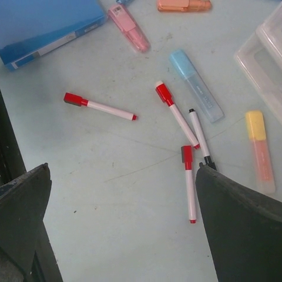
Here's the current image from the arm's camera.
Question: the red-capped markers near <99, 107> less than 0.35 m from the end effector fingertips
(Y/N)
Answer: Y

